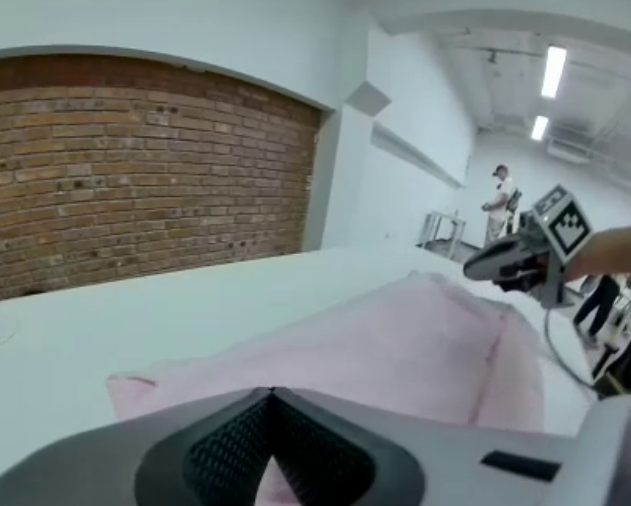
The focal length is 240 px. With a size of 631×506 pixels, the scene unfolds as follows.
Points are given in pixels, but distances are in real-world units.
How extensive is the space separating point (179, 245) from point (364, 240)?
2086mm

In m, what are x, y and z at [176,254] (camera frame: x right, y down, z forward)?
(-0.790, -0.002, 1.203)

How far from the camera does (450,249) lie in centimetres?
434.8

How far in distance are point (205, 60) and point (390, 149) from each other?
2220 millimetres

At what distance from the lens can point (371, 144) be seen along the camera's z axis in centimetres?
233.0

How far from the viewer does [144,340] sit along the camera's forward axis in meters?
0.179

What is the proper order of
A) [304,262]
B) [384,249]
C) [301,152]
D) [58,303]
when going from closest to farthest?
[58,303] < [304,262] < [384,249] < [301,152]

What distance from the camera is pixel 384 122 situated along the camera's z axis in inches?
85.00

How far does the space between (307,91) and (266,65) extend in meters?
0.333

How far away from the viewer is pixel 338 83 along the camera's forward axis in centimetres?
153.5

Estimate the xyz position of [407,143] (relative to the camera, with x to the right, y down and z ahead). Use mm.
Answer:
(1093, -1268, 2650)

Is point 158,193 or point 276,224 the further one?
point 276,224

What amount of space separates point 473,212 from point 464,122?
200.3 cm

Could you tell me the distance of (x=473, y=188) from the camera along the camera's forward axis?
516.9 cm

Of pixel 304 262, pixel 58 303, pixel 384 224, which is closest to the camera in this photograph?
pixel 58 303

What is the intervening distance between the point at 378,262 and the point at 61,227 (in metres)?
1.291

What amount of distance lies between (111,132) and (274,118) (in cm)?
95.9

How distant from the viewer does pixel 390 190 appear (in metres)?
2.923

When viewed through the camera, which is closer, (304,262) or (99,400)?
(99,400)

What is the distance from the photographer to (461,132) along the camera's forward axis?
4.178 metres

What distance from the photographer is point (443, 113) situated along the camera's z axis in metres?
3.270

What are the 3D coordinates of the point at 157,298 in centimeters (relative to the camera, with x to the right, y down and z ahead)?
(-19.3, 5.4, 24.6)

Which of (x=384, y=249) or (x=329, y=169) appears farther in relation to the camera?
(x=329, y=169)
